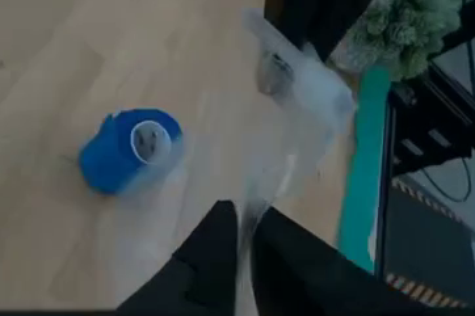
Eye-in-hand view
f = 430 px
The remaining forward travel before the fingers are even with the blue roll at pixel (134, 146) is sixteen centimetres.
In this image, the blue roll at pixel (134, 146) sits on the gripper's left.
